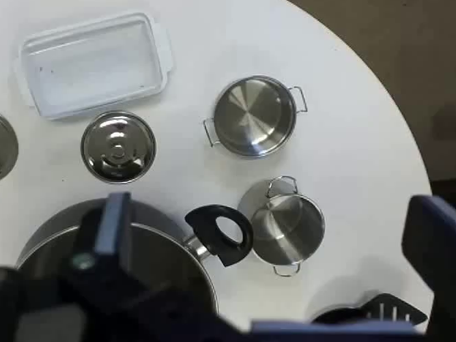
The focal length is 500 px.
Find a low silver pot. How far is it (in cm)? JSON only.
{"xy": [254, 116], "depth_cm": 60.1}
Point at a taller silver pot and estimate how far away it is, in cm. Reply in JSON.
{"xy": [288, 230], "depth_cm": 62.0}
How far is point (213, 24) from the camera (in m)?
0.601
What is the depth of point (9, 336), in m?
0.093
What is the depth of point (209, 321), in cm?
9.1
